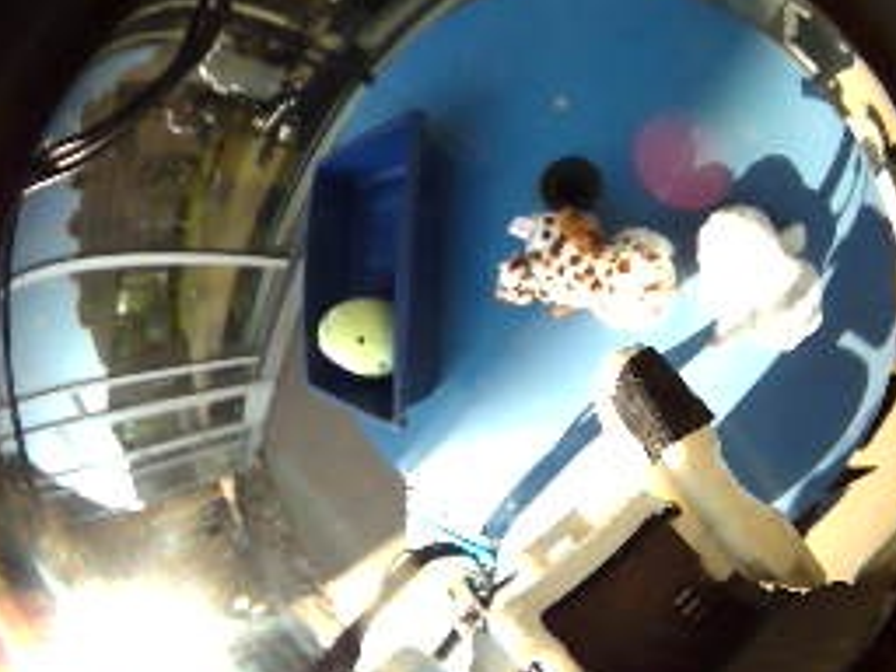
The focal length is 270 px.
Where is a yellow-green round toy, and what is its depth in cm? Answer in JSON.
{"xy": [358, 327], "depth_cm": 31.9}
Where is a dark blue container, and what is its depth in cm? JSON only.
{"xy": [372, 232], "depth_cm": 41.7}
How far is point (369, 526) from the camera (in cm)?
185.3
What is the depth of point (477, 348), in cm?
35.3
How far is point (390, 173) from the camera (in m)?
0.379
